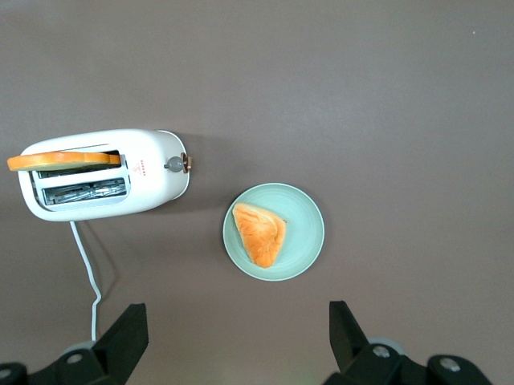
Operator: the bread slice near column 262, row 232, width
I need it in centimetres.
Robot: Around 10.2 cm.
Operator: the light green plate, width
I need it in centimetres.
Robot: Around 20.1 cm.
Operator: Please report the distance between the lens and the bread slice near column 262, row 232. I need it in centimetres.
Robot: Around 58.8 cm.
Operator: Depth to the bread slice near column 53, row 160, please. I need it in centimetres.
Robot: Around 39.2 cm.
